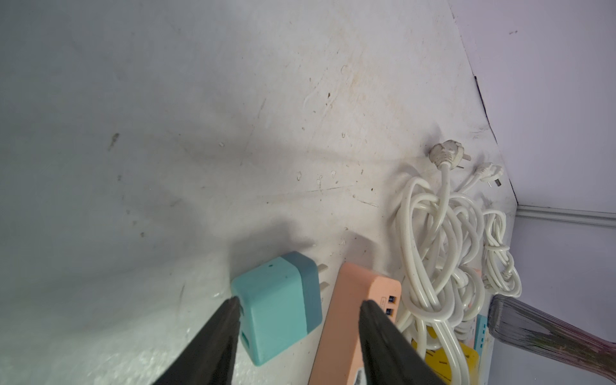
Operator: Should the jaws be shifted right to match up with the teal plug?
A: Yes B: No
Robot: B
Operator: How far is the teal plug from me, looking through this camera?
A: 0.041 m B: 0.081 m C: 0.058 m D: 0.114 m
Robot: D
